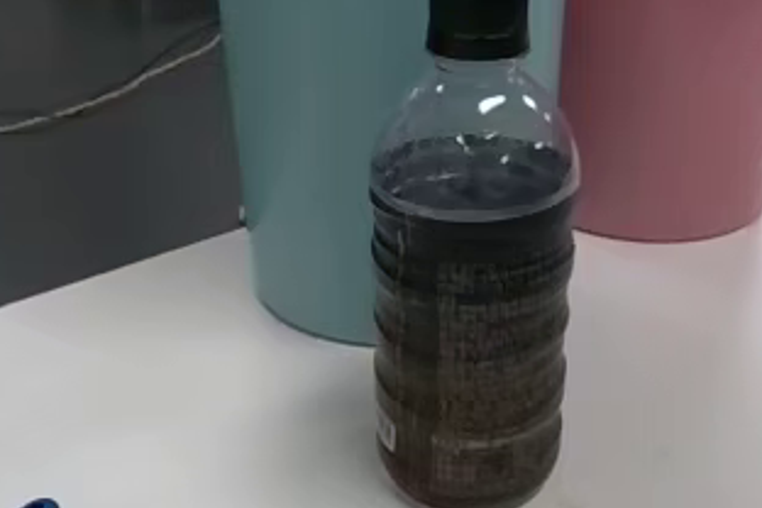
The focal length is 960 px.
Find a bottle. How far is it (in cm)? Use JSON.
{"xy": [472, 245], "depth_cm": 29.0}
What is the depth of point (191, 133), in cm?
304.7
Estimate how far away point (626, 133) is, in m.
0.500
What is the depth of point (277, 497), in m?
0.353
